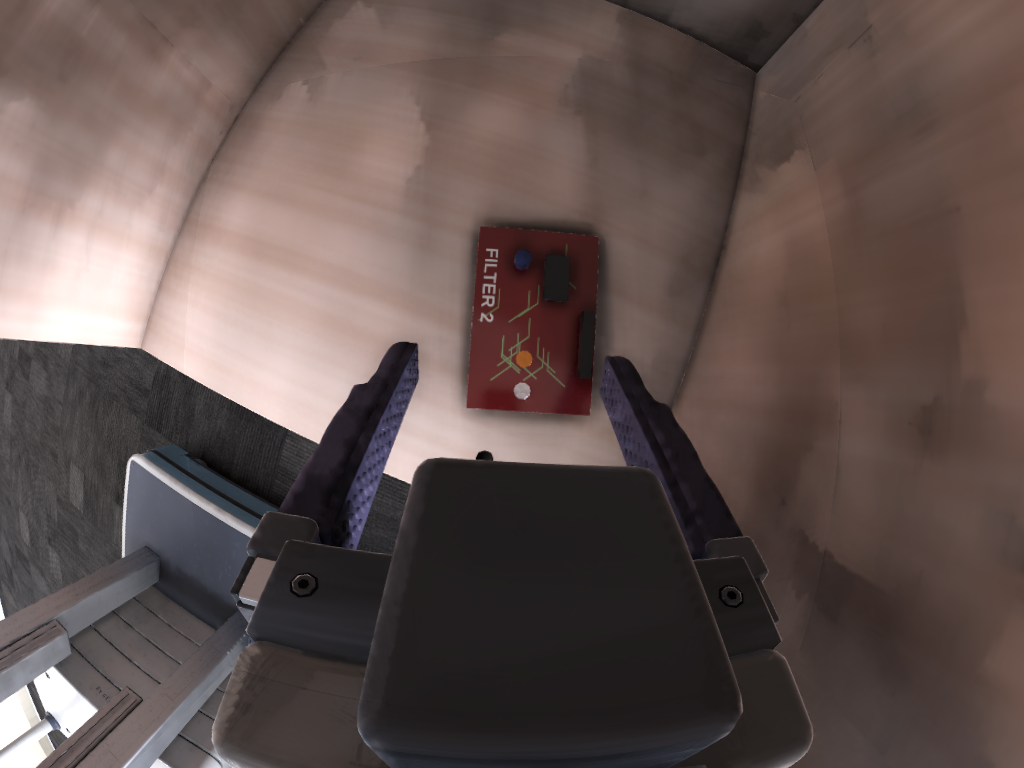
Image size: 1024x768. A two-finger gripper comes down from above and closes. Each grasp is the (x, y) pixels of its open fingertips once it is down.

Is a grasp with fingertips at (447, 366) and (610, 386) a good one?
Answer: Yes

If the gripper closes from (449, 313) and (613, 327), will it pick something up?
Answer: Yes

